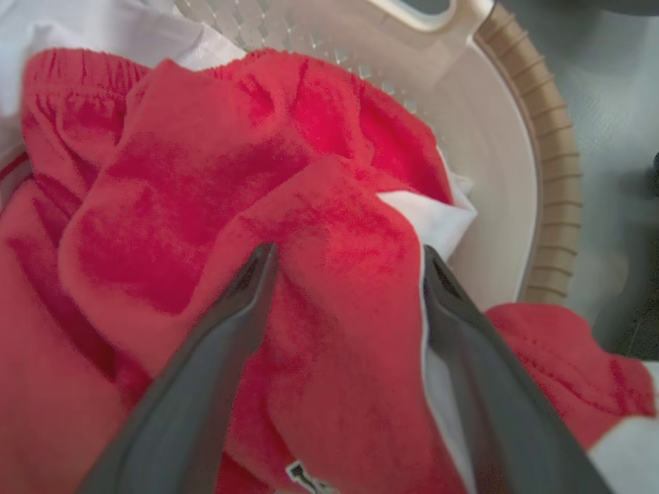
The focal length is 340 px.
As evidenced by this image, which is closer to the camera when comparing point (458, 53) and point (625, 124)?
point (458, 53)

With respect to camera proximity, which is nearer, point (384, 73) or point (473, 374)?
point (473, 374)

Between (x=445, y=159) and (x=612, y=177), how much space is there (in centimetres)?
25.0

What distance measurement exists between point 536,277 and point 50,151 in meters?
0.160

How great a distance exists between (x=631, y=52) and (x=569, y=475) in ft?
1.416

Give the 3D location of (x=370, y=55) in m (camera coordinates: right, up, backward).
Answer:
(0.018, 0.083, -0.139)

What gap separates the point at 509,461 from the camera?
0.055 meters

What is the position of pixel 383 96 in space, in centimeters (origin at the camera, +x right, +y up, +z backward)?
(2.4, 6.5, -13.9)

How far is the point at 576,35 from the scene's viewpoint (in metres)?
0.290

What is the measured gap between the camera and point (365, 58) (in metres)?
0.142

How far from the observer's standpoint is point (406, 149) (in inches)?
5.53

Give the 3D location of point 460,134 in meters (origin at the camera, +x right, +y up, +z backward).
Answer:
(0.057, 0.049, -0.141)

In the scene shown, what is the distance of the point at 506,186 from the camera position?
0.124 metres

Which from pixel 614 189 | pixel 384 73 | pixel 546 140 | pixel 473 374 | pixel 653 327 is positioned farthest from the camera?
pixel 614 189

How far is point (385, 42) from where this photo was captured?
13.0cm

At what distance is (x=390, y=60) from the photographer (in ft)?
0.446

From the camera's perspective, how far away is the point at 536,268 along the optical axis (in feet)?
0.335

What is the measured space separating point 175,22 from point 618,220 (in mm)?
375

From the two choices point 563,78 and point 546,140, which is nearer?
point 546,140

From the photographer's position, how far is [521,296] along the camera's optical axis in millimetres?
103

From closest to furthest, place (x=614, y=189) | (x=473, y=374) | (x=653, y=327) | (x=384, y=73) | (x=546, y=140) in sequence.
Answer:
(x=473, y=374) → (x=546, y=140) → (x=384, y=73) → (x=653, y=327) → (x=614, y=189)

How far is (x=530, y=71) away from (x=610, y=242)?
266 millimetres

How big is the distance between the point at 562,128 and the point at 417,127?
54mm
